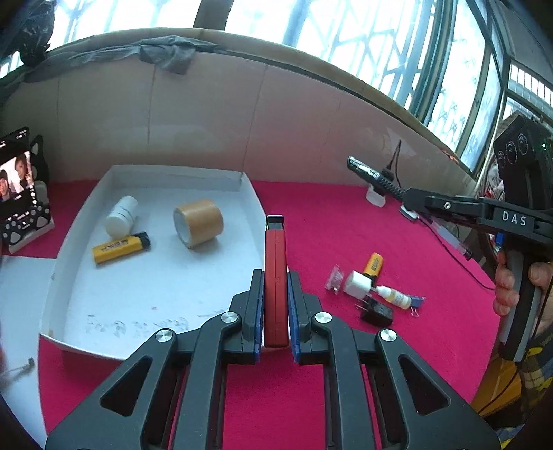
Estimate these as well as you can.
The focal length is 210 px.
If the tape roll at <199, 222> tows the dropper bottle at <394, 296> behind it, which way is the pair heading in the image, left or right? left
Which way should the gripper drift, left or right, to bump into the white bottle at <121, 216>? left
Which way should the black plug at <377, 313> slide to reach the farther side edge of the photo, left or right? left
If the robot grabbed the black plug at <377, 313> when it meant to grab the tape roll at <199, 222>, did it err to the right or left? right
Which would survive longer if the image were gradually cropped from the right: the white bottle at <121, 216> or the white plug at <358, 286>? the white bottle
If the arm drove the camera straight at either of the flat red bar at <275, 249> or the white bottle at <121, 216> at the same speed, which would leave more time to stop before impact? the white bottle
